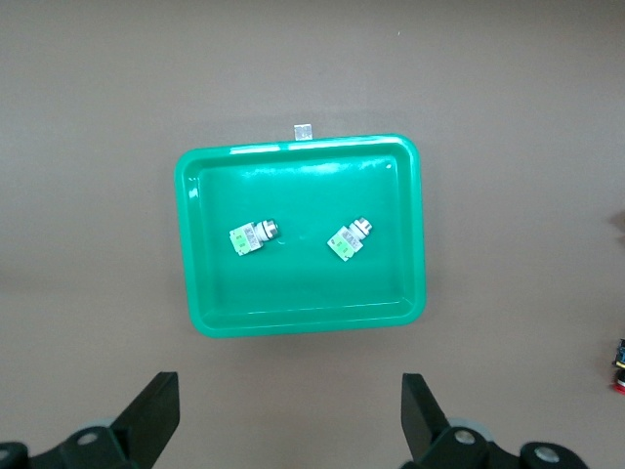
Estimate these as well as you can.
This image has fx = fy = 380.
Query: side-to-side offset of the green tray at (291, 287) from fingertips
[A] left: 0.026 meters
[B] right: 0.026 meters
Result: A
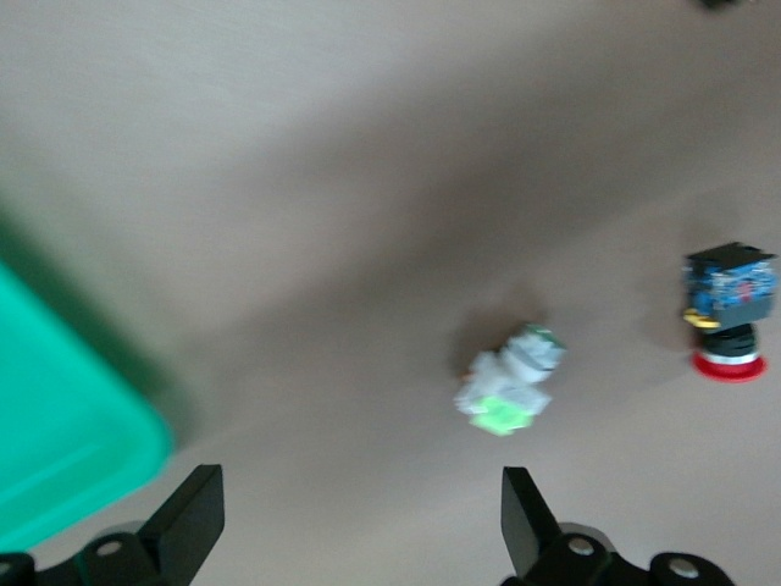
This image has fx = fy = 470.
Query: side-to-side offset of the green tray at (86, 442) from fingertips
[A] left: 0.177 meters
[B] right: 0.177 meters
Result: A
